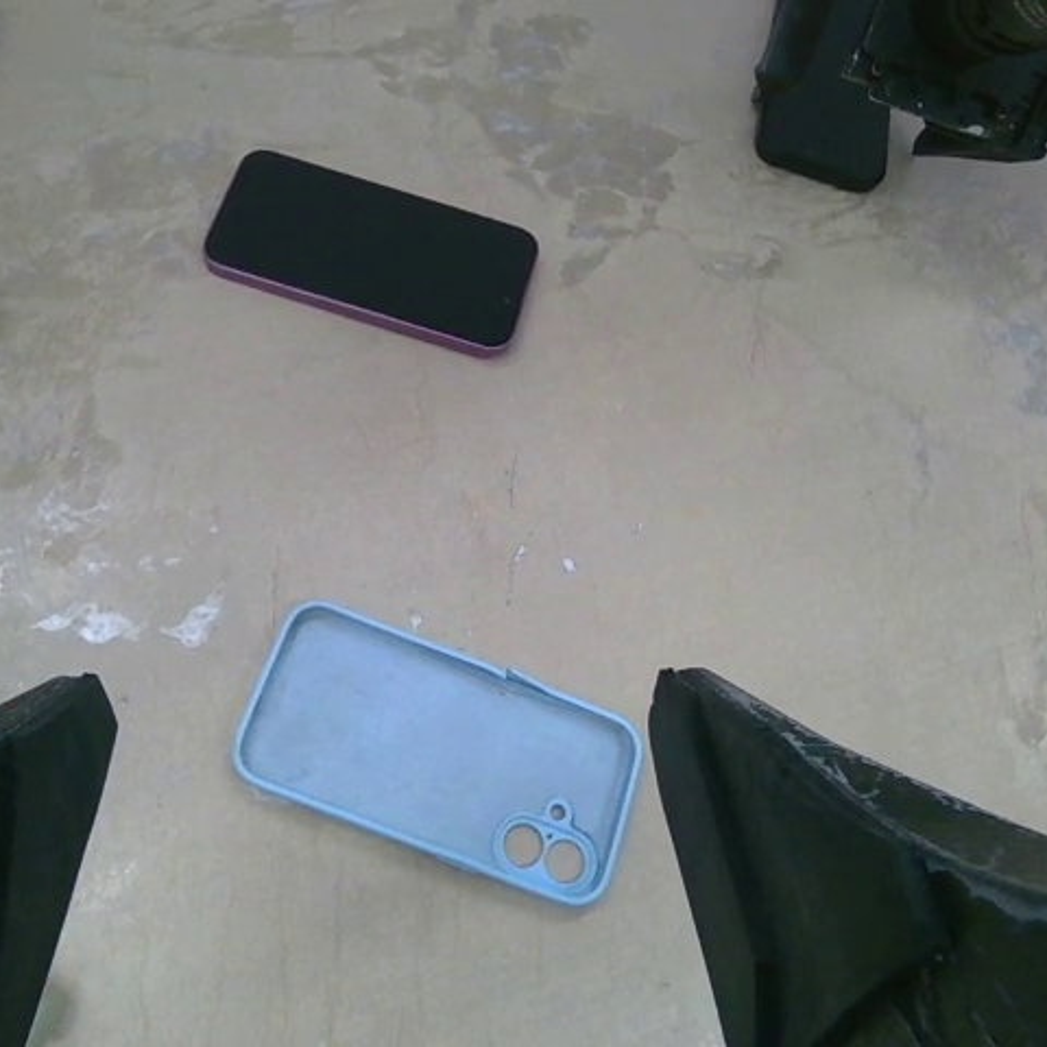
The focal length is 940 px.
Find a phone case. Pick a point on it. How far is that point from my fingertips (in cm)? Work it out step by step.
Where the fingertips would meet: pixel (383, 691), depth ≈ 14.8 cm
Phone case: pixel (402, 736), depth ≈ 36.8 cm
Ahead = object depth - fingertip depth = 36.8 - 14.8 = 22.0 cm
Right of the fingertips ≈ -0.4 cm
Down from the fingertips ≈ 5.5 cm
Distance = sqrt(ahead^2 + right^2 + down^2) = sqrt(22.0^2 + (-0.4)^2 + 5.5^2) = 22.7 cm
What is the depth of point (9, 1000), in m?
0.112
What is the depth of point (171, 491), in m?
0.387
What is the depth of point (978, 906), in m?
0.064
